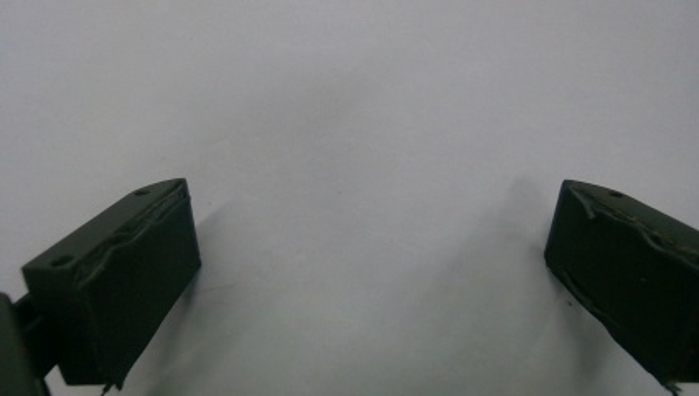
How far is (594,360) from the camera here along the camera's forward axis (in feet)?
0.291

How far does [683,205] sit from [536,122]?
4.7cm

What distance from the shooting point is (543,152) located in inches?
4.37

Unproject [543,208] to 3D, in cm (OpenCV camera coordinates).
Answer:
(5.6, 0.3, 10.4)

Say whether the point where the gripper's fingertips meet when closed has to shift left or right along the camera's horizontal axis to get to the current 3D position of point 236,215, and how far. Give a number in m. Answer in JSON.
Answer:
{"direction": "left", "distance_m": 0.042}

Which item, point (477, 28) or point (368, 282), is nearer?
point (368, 282)

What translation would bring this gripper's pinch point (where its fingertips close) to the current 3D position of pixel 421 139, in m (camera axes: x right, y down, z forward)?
(0.013, -0.020, 0.001)

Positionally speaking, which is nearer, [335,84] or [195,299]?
[195,299]

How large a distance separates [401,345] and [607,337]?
5.3 centimetres

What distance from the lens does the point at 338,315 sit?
9.2 centimetres

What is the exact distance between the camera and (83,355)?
0.056 metres

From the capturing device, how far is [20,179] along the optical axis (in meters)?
0.106

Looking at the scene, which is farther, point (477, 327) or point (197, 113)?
point (197, 113)

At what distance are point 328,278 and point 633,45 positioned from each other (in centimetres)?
13.7

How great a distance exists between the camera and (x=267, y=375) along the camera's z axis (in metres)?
0.086

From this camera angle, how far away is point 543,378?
0.087 metres

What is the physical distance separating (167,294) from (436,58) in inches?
4.32

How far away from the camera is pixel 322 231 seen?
3.97 inches

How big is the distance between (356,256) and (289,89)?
6.0 centimetres

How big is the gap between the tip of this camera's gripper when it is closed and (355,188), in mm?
11

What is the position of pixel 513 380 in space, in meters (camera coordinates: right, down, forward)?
(0.040, 0.044, 0.087)

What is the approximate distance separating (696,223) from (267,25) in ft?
0.493

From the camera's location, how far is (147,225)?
6.8 centimetres

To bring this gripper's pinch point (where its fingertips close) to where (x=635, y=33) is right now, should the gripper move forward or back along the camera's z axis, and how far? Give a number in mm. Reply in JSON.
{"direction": "forward", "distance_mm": 19}

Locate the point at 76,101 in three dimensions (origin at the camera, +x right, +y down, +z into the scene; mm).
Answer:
(-90, -32, 117)
